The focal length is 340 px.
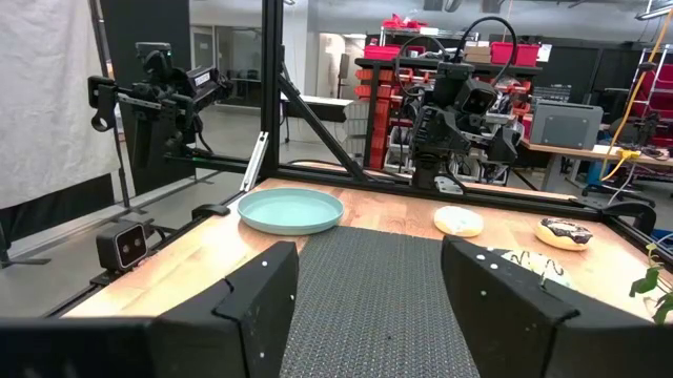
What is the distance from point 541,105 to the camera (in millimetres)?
2061

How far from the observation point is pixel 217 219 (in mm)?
564

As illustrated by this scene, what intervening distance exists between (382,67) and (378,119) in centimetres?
37.4

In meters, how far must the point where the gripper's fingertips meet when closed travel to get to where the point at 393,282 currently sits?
0.338

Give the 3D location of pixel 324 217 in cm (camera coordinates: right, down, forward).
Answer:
(-2.3, 4.6, 59.2)

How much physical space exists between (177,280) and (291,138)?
3.503 m

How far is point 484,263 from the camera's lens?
0.084 metres

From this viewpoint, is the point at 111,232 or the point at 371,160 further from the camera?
the point at 371,160

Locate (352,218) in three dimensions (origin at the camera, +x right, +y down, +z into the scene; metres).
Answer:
(0.027, 0.049, 0.610)

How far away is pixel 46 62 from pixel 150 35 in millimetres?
798

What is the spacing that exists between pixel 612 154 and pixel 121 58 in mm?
3185

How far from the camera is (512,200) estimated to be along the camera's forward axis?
2.381ft

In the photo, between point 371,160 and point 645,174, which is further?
point 645,174

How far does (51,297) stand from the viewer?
1.590m

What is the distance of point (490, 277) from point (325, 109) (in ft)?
11.620

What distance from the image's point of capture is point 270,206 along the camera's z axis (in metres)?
0.619

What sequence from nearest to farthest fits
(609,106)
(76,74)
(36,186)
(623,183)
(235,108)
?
(36,186)
(76,74)
(623,183)
(609,106)
(235,108)

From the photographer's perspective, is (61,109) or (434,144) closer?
(434,144)

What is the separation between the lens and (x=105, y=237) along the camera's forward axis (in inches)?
14.95

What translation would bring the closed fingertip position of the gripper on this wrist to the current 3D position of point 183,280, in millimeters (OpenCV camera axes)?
(-191, 86, 287)

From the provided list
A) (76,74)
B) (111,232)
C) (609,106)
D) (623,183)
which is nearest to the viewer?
(111,232)

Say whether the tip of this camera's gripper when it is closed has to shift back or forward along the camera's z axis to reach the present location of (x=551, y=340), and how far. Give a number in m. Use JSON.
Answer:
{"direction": "back", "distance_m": 0.050}

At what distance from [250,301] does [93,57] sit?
9.098 feet

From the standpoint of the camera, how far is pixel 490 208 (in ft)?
2.335

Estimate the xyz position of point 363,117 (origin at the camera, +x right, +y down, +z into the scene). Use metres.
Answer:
(0.198, -0.579, 2.657)

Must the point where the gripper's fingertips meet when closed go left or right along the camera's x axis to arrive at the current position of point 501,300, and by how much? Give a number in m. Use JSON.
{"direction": "right", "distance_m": 0.025}

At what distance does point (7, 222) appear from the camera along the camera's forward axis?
6.019ft
